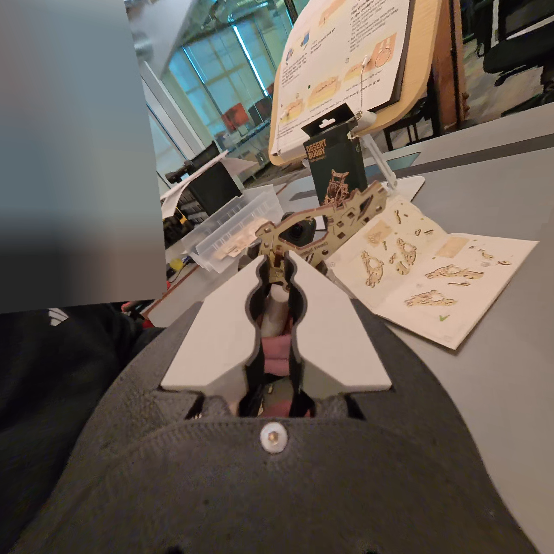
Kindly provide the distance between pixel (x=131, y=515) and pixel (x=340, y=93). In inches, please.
19.7

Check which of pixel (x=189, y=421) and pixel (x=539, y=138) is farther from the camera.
pixel (x=539, y=138)

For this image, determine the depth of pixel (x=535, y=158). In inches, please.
13.6

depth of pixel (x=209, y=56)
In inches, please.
191.2

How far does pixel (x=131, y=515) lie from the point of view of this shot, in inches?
1.5

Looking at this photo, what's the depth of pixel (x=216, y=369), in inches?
2.6

